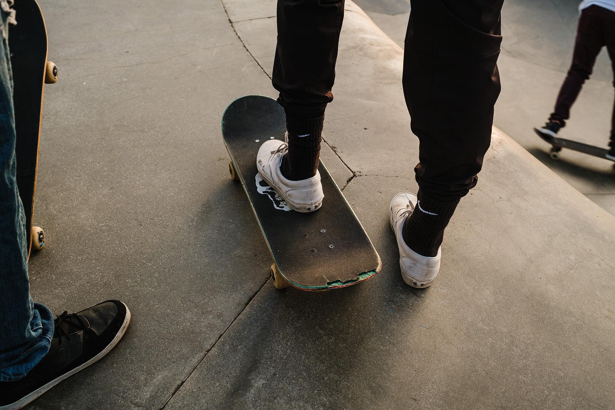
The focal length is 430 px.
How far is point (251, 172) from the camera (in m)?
1.172
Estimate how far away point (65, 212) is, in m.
1.150
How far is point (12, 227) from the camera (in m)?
0.649
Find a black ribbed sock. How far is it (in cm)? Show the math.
Location: (427, 224)
Edge pixels: (415, 252), (438, 201)
Span in the image = sqrt((438 - 415)**2 + (252 - 201)**2) = 56 px
Physical span ~ 12.6 cm
Distance = focal length * physical span / span in the image = 430 * 12.6 / 56 = 96.8 cm
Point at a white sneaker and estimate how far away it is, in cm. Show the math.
Location: (407, 256)
Edge pixels: (397, 194), (423, 287)
Span in the image = sqrt((423 - 397)**2 + (287 - 194)**2) = 97 px
Physical span ~ 22.6 cm
Distance = focal length * physical span / span in the image = 430 * 22.6 / 97 = 100.2 cm
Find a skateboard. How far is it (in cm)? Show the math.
Location: (286, 228)
Edge pixels: (229, 105), (345, 285)
Span in the image = sqrt((345 - 229)**2 + (285 - 105)**2) = 214 px
Physical span ~ 52.6 cm
Distance = focal length * physical span / span in the image = 430 * 52.6 / 214 = 105.7 cm
